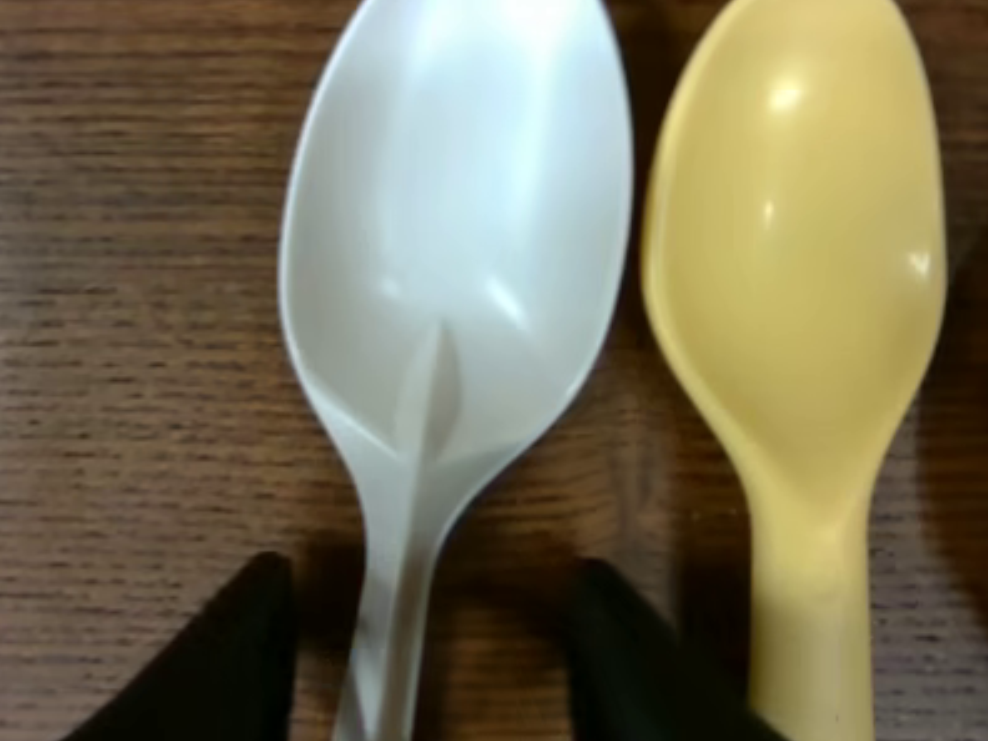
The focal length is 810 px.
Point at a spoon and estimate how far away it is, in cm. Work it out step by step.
Position in the image: (455, 225)
Edge pixels: (280, 302), (595, 354)
Size in pixels = √((595 - 280)² + (354 - 302)²) = 319 px
Actual size ≈ 3.5 cm
Depth = focal length · actual size / size in pixels = 810 · 3.5 / 319 = 8.9 cm
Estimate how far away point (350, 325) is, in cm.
8.8
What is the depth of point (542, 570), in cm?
9.9
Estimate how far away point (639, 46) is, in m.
0.10
